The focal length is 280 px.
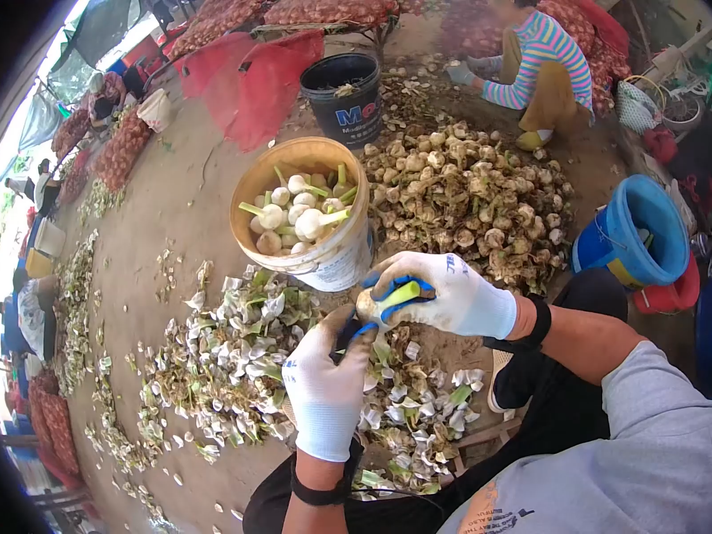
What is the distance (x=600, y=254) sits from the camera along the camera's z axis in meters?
0.583

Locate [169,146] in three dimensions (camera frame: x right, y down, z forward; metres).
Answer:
(-1.319, -0.831, 1.444)

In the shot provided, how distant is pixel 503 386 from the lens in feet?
1.858

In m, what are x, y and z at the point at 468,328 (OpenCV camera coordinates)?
(0.114, 0.064, 0.261)

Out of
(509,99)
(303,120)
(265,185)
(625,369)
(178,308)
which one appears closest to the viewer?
(625,369)

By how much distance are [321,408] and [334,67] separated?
1134 millimetres

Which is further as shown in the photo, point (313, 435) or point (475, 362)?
point (475, 362)

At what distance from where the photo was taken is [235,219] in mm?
593

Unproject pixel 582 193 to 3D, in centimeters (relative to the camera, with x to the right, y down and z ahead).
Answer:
(98.5, -34.1, 88.0)

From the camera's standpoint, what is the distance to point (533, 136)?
94.7cm

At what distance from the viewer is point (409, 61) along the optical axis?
1.274 m

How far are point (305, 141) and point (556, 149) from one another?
44.90 inches

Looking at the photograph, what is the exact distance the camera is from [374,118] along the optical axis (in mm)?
972

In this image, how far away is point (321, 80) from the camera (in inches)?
35.60

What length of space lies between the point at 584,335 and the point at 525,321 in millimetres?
85

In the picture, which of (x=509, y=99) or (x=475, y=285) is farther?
(x=509, y=99)

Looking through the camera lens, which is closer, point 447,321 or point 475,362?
point 447,321

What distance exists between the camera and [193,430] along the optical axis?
33.10 inches

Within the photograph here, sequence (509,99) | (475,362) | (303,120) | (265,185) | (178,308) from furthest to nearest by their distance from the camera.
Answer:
(303,120) > (178,308) > (509,99) > (475,362) > (265,185)

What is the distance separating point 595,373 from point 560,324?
0.310 feet

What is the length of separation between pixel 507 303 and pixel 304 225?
1.350 feet

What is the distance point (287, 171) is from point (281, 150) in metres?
0.072

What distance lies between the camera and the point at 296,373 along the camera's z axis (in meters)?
0.241
